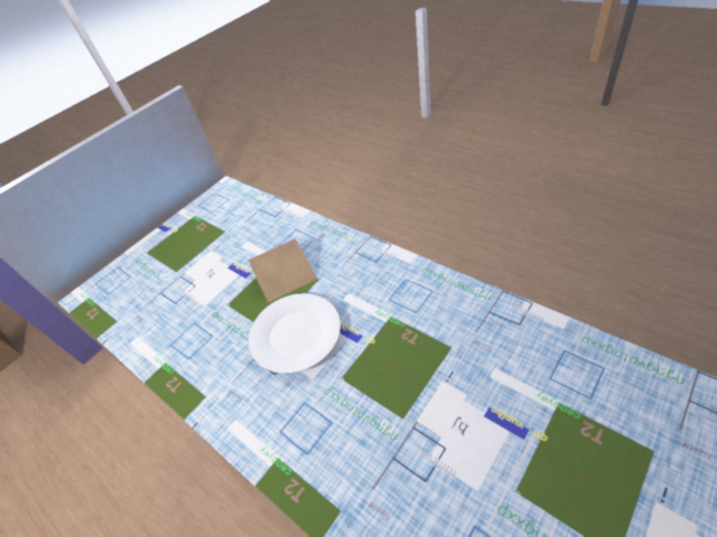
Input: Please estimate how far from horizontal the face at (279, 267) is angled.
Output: approx. 20 deg
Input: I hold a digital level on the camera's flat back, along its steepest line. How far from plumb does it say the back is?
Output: approx. 47 deg
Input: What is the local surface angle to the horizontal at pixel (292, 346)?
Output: approx. 0 deg
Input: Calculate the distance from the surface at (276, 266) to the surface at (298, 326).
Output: approx. 18.0 cm
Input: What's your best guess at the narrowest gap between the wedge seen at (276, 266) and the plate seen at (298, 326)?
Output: approx. 2.5 cm
